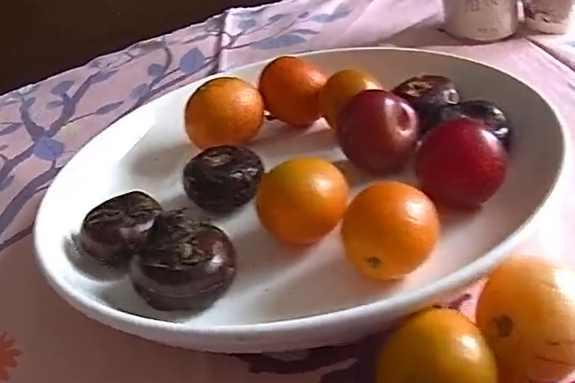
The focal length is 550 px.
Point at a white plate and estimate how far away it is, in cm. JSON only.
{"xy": [291, 296], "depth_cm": 21.0}
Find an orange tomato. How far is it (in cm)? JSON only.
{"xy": [390, 223], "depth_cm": 19.1}
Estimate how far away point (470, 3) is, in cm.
40.3
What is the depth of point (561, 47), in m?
0.383
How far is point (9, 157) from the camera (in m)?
0.392
